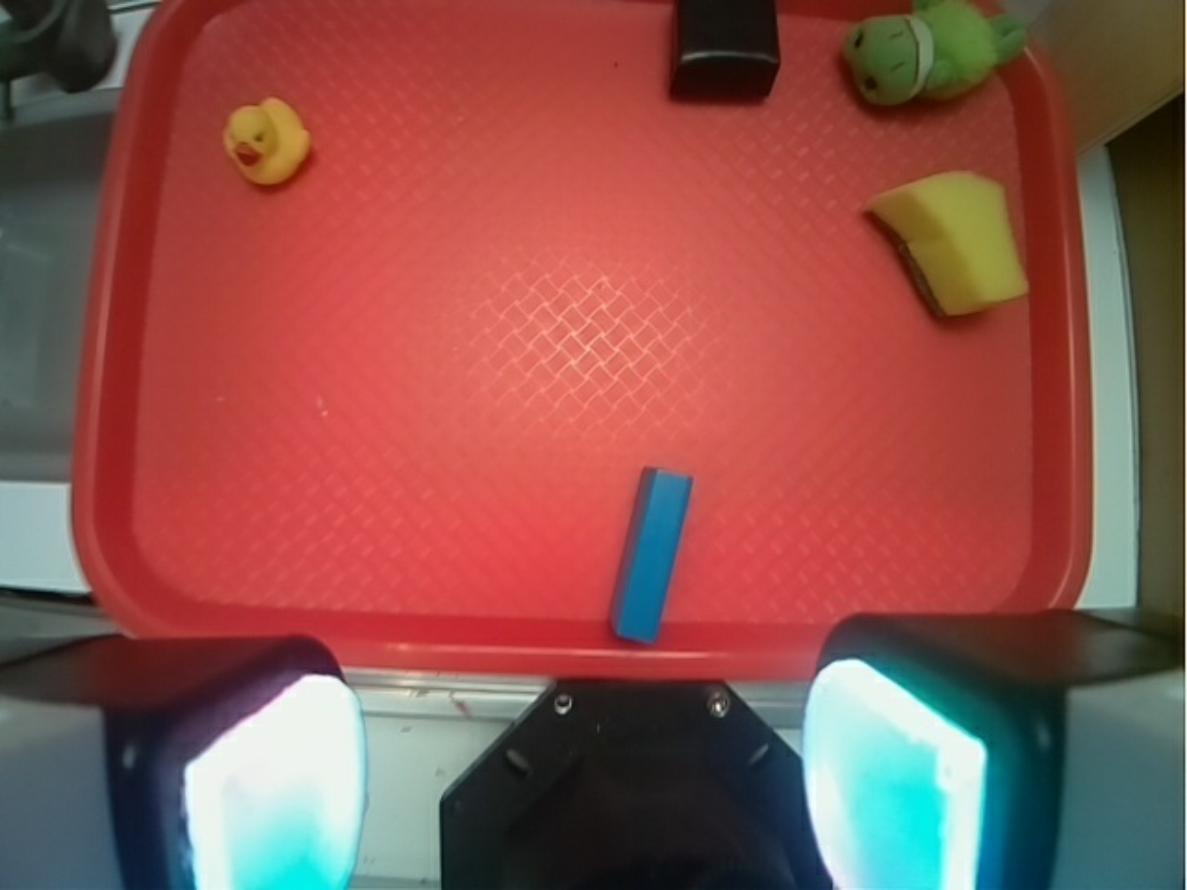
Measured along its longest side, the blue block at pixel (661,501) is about 0.062 m.
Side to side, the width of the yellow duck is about 0.032 m.
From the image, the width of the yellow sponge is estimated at 0.039 m.
